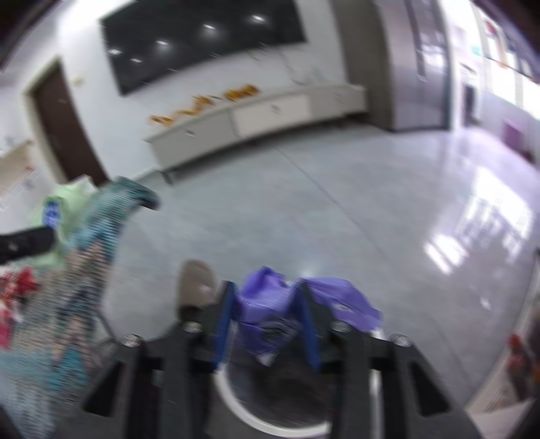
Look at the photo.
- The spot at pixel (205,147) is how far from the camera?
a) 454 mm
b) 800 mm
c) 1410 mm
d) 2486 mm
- c
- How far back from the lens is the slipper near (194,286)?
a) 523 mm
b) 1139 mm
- a
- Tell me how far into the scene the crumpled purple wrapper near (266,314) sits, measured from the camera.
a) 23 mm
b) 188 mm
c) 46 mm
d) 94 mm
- d
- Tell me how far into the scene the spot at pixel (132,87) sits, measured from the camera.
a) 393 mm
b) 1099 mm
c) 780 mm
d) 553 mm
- b
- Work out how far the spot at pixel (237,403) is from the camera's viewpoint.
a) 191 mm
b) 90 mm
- a
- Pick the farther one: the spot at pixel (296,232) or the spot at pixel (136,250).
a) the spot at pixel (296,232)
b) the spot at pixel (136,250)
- b
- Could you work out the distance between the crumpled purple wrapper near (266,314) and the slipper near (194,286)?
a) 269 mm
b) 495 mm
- b
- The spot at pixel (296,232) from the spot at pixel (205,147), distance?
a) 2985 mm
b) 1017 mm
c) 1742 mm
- b
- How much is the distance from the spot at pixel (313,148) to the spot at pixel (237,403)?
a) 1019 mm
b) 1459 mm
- b
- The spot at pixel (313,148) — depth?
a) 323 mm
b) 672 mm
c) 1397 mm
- c
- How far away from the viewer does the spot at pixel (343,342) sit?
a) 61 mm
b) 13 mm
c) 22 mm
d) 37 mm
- a
